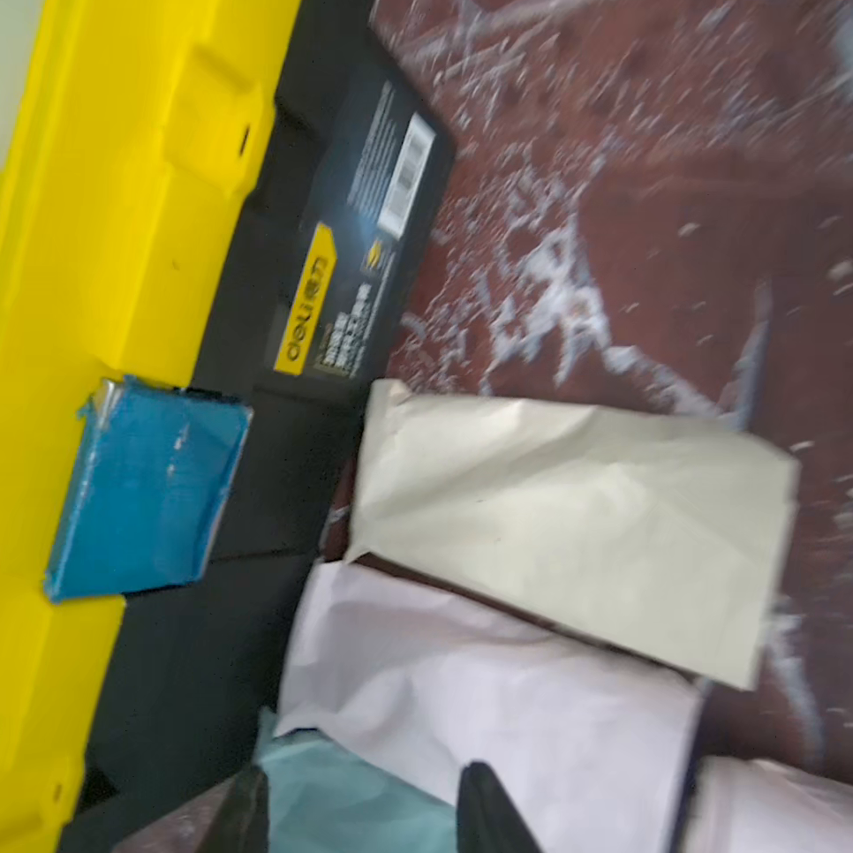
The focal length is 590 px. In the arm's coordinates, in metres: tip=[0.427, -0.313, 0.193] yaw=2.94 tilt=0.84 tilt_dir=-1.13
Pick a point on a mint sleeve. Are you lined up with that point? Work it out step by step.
Mint sleeve: pixel (341, 849)
Where the gripper would land, going straight down: (588, 657)
Offset right in the picture ~ -0.108 m
Offset up in the picture ~ -0.084 m
Picture right, in the arm's axes = (cos(yaw), sin(yaw)) = (cos(2.94), sin(2.94)) = (-0.980, 0.200)
Picture up, in the arm's axes = (-sin(yaw), cos(yaw)) = (-0.200, -0.980)
Move = offset right * picture right + offset up * picture up = -0.108 * (-0.980, 0.200) + (-0.084) * (-0.200, -0.980) = (0.123, 0.061) m
Goal = tip + move = (0.427, -0.313) + (0.123, 0.061) = (0.550, -0.252) m
Length of the move = sqrt(0.123**2 + 0.061**2) = 0.137 m
Lined up (within 0.02 m)? 0.137 >= 0.02, so no
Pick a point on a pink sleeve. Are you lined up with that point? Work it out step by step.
Pink sleeve: pixel (488, 712)
Where the gripper would land, going straight down: (588, 657)
Offset right in the picture ~ -0.037 m
Offset up in the picture ~ -0.021 m
Picture right, in the arm's axes = (cos(yaw), sin(yaw)) = (cos(2.94), sin(2.94)) = (-0.980, 0.200)
Picture up, in the arm's axes = (-sin(yaw), cos(yaw)) = (-0.200, -0.980)
Move = offset right * picture right + offset up * picture up = -0.037 * (-0.980, 0.200) + (-0.021) * (-0.200, -0.980) = (0.040, 0.013) m
Goal = tip + move = (0.427, -0.313) + (0.040, 0.013) = (0.467, -0.300) m
Length of the move = sqrt(0.040**2 + 0.013**2) = 0.042 m
Lined up (within 0.02 m)? 0.042 >= 0.02, so no
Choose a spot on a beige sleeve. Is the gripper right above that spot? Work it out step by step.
Beige sleeve: pixel (571, 520)
Where the gripper would land, going straight down: (588, 657)
Offset right in the picture ~ -0.001 m
Offset up in the picture ~ 0.047 m
Picture right, in the arm's axes = (cos(yaw), sin(yaw)) = (cos(2.94), sin(2.94)) = (-0.980, 0.200)
Picture up, in the arm's axes = (-sin(yaw), cos(yaw)) = (-0.200, -0.980)
Move = offset right * picture right + offset up * picture up = -0.001 * (-0.980, 0.200) + 0.047 * (-0.200, -0.980) = (-0.008, -0.046) m
Goal = tip + move = (0.427, -0.313) + (-0.008, -0.046) = (0.419, -0.359) m
Length of the move = sqrt((-0.008)**2 + (-0.046)**2) = 0.047 m
Lined up (within 0.02 m)? 0.047 >= 0.02, so no
